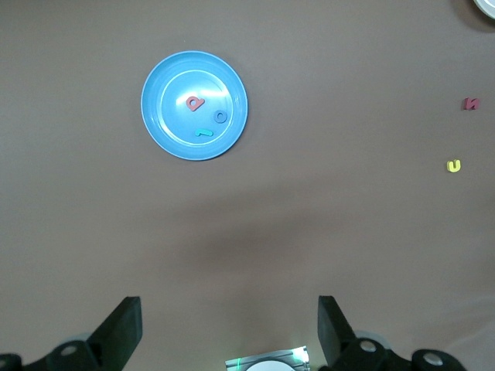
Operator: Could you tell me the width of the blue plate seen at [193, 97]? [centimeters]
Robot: about 19.6 centimeters
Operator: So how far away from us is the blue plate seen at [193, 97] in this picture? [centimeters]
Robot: about 56.9 centimeters
